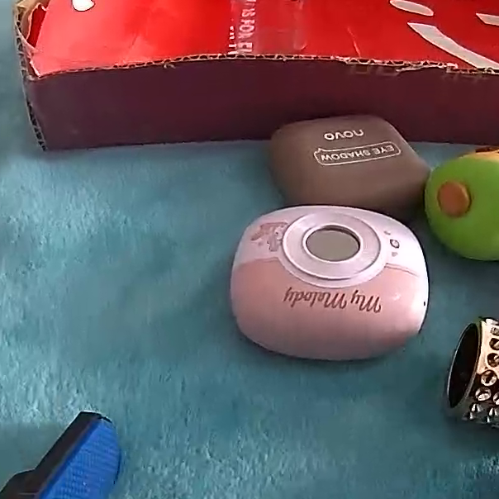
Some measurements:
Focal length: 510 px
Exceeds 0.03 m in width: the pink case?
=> Yep.
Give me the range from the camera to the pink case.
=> Maybe 0.119 m.
